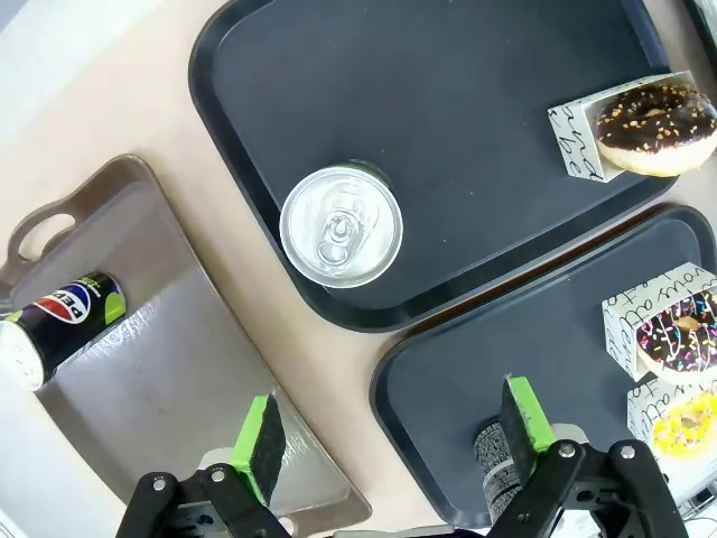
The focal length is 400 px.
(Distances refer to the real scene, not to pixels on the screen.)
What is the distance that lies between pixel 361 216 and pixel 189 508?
0.417 feet

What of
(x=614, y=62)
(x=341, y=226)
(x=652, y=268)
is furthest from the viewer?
(x=652, y=268)

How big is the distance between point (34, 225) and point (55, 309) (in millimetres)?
102

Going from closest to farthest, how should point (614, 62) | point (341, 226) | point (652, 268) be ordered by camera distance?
point (341, 226) → point (614, 62) → point (652, 268)

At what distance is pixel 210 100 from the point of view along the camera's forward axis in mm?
252

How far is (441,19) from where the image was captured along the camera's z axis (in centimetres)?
23.1

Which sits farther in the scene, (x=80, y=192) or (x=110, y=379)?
(x=110, y=379)

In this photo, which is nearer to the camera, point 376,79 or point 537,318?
point 376,79

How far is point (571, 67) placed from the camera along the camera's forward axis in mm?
238

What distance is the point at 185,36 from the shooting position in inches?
9.29

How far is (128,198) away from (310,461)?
0.286 metres

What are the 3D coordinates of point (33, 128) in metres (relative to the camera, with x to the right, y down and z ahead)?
(-0.301, -0.146, 0.254)

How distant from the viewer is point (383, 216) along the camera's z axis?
0.553 ft

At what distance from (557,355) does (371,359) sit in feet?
0.528

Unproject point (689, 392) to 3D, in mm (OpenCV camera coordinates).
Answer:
(310, 99, 293)

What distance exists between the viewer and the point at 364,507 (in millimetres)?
370

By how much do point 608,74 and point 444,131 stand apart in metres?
0.142

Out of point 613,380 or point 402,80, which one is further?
point 613,380

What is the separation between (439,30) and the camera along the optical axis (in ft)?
0.767

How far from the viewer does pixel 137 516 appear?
75mm

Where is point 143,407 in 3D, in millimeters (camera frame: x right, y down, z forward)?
(-220, 116, 348)

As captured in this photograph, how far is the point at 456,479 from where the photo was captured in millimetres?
370

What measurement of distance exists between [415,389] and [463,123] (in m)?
0.213
